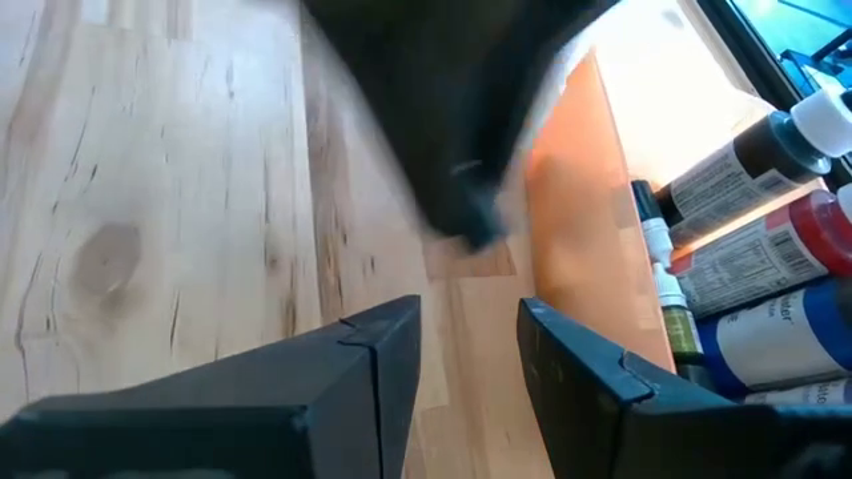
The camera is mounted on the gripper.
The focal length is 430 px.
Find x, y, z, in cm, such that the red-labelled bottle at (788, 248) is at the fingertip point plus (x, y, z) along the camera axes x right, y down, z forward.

(11.9, -1.6, 4.6)

